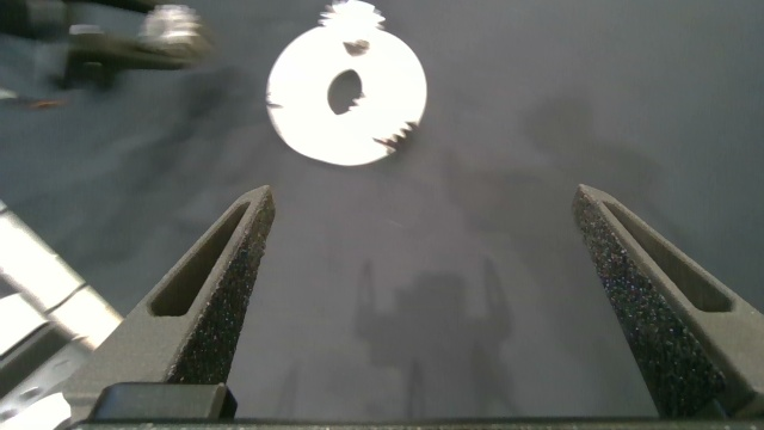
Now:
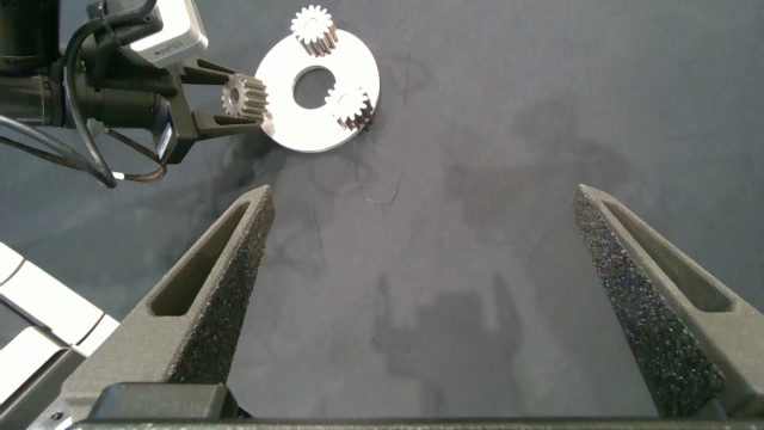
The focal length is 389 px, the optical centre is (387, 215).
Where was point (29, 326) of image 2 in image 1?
[14, 293]
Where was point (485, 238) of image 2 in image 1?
[508, 285]
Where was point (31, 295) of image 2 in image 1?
[19, 260]
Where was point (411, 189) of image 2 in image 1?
[437, 220]
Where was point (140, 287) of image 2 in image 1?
[135, 275]
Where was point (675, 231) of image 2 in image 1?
hidden
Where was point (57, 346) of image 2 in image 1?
[40, 316]
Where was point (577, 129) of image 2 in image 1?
[625, 185]
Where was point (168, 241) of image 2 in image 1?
[170, 232]
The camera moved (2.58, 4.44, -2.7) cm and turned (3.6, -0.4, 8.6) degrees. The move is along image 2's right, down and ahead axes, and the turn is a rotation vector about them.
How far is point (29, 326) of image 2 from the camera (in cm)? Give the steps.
Match in image 1: (14, 293)
Lens distortion: small
With the camera's turn undone = (14, 293) rotated by (-3.6, 0.4, -8.6) degrees = (30, 374)
Parallax in y = 374 - 326 = 48 px
Pixels from centre = 374 - 215 = 159 px
Depth = (focal length * move down - pixels from centre * move ahead) / parallax = (389 * 4.44 - 159 * (-2.7)) / 48 = (1727.16 - (-429.3)) / 48 = 2156.46 / 48 = 44.9 cm
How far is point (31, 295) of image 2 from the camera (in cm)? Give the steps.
Match in image 1: (19, 260)
Lens distortion: small
With the camera's turn undone = (19, 260) rotated by (-3.6, 0.4, -8.6) degrees = (32, 340)
Parallax in y = 340 - 295 = 45 px
Pixels from centre = 340 - 215 = 125 px
Depth = (focal length * move down - pixels from centre * move ahead) / parallax = (389 * 4.44 - 125 * (-2.7)) / 45 = (1727.16 - (-337.5)) / 45 = 2064.66 / 45 = 45.9 cm
